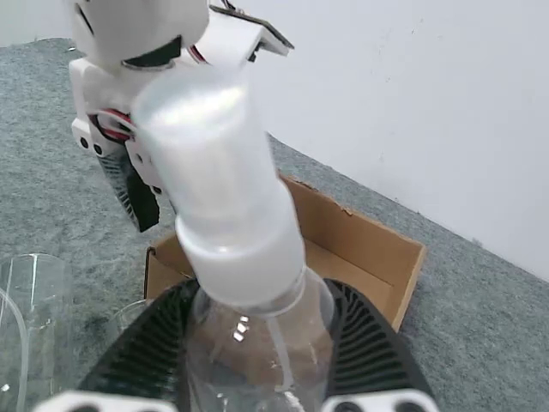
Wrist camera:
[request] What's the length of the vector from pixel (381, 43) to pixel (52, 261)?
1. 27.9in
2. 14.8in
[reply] 2
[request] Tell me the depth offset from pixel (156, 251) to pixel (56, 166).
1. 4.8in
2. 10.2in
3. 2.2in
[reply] 1
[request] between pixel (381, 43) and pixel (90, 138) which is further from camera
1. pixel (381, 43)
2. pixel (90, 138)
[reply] 1
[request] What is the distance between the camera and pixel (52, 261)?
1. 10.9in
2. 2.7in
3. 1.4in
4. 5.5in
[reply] 1
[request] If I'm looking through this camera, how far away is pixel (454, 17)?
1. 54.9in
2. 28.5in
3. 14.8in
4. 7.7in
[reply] 3
